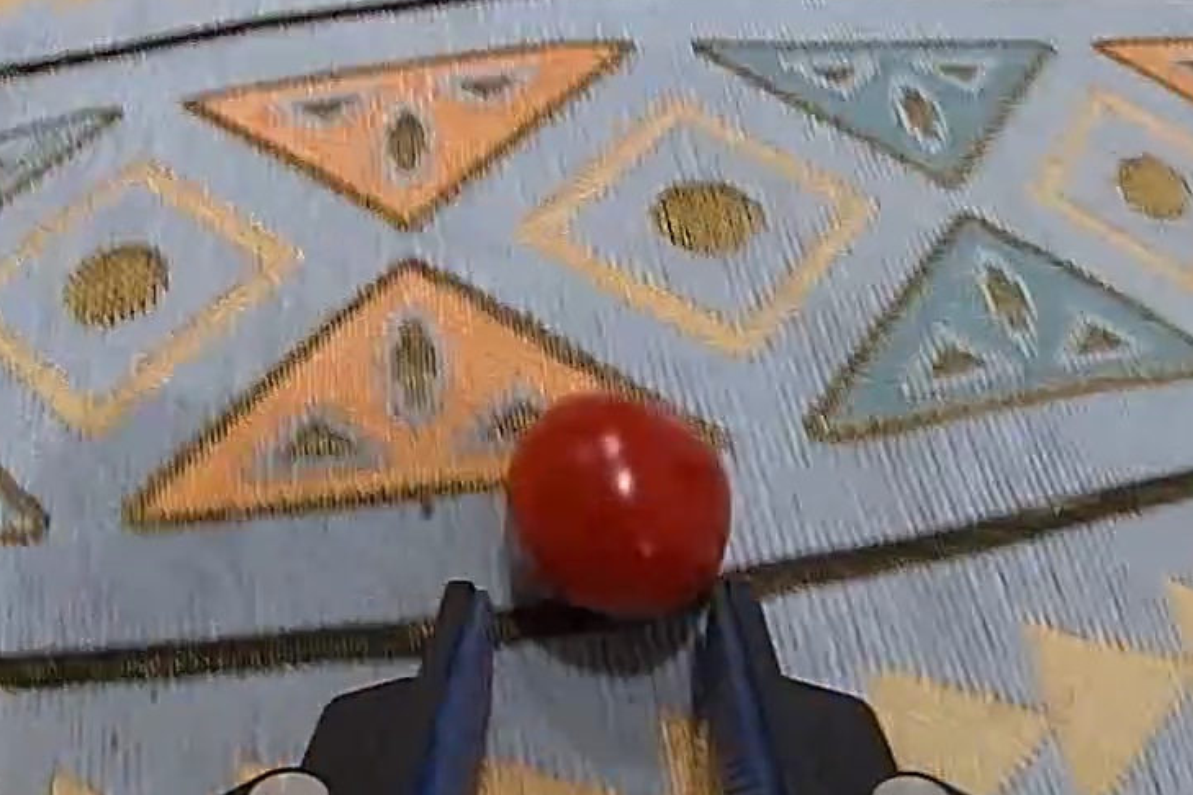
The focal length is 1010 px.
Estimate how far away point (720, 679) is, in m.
0.11
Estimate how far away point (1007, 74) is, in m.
0.20
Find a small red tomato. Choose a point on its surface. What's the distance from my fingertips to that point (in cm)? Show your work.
Where the fingertips would meet: pixel (590, 628), depth ≈ 13.1 cm
Small red tomato: pixel (614, 486), depth ≈ 11.3 cm
Ahead = object depth − fingertip depth = 11.3 − 13.1 = -1.8 cm
Right of the fingertips ≈ 0.3 cm
Down from the fingertips ≈ -2.1 cm
Distance = √(ahead² + right² + down²) = √((-1.8)² + 0.3² + (-2.1)²) = 2.8 cm
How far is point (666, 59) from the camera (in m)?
0.19
